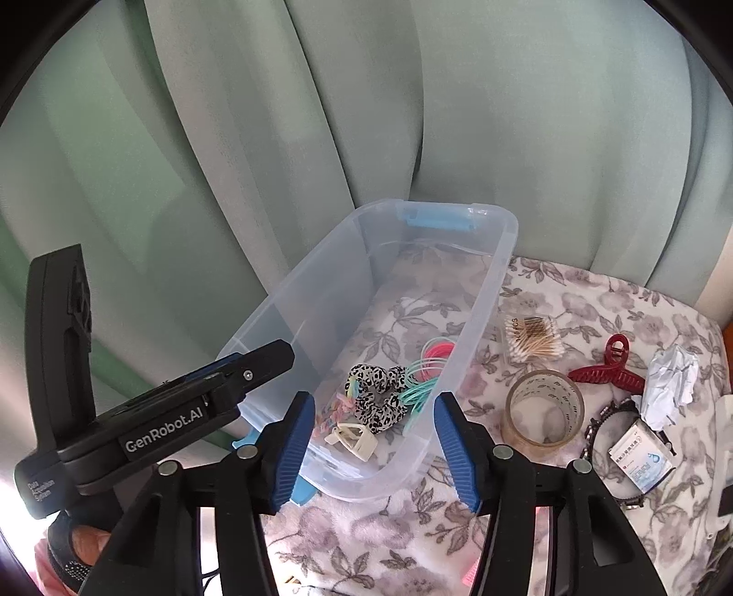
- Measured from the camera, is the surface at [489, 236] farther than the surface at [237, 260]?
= No.
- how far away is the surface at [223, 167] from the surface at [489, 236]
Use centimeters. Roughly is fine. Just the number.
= 30
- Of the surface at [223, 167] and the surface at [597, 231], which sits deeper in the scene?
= surface at [597, 231]
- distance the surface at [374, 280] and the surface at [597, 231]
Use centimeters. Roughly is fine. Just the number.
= 36
